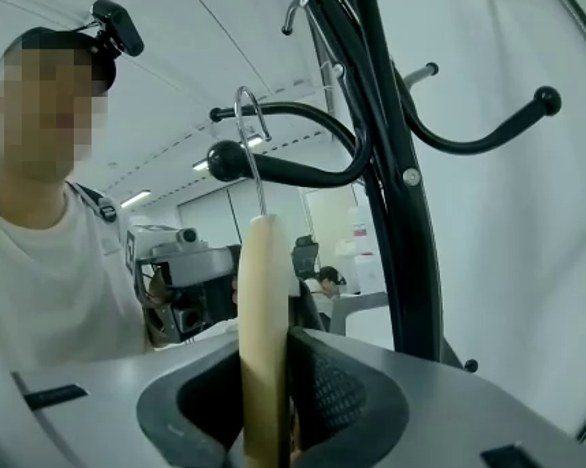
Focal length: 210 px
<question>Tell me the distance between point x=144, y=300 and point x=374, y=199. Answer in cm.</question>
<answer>26.6 cm</answer>
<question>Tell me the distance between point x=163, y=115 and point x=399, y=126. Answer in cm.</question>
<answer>275.6 cm</answer>
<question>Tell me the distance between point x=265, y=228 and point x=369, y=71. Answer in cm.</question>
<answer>14.3 cm</answer>
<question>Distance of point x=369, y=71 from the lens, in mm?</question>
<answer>127 mm</answer>
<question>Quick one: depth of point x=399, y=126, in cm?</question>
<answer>12.5 cm</answer>
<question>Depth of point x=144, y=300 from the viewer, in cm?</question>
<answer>20.3 cm</answer>
